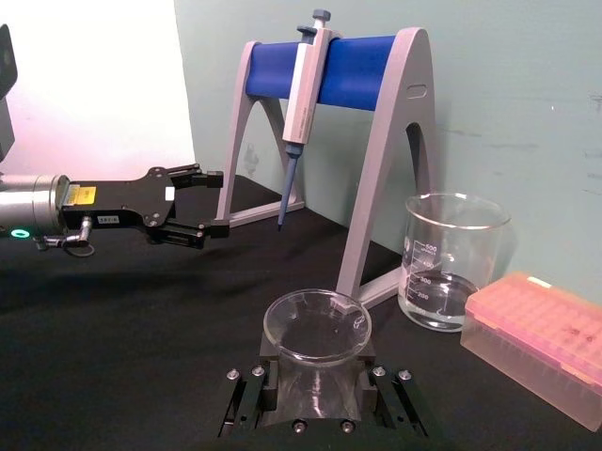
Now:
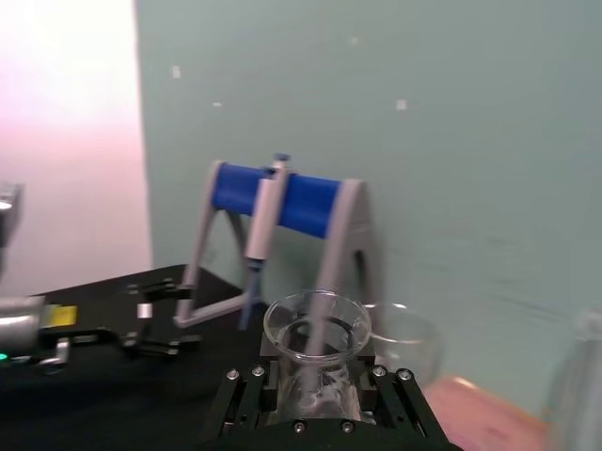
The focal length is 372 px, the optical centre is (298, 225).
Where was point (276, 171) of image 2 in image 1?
[314, 32]
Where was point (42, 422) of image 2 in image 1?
[83, 305]
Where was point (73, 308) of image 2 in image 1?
[95, 188]
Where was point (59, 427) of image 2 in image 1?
[98, 310]
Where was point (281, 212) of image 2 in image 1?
[322, 86]
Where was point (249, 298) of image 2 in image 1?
[286, 193]
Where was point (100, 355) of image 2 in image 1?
[139, 251]
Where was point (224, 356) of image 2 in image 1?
[263, 255]
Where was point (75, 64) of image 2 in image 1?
out of view
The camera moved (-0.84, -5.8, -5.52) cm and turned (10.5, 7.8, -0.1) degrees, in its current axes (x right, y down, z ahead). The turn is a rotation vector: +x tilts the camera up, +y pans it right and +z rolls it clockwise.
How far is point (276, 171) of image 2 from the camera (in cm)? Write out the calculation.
Match in image 1: (314, 32)
Lens distortion: small
With the camera's turn undone = (314, 32) rotated by (-10.5, -7.8, 0.1) degrees = (264, 111)
Parallax in y = 111 - 171 = -60 px
Pixels from centre = 111 - 225 = -114 px
Depth = (focal length * move down - pixels from centre * move ahead) / parallax = (372 * (-5.8) - (-114) * (-5.52)) / (-60) = (-2157.6 - 629.28) / (-60) = -2786.88 / (-60) = 46.4 cm
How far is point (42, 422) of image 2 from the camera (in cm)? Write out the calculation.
Match in image 1: (83, 305)
Lens distortion: small
With the camera's turn undone = (83, 305) rotated by (-10.5, -7.8, 0.1) degrees = (-8, 392)
Parallax in x = -8 - 42 = -50 px
Pixels from centre = -8 - 298 = -306 px
Depth = (focal length * move right - pixels from centre * move ahead) / parallax = (372 * (-0.84) - (-306) * (-5.52)) / (-50) = (-312.48 - 1689.12) / (-50) = -2001.6 / (-50) = 40.0 cm
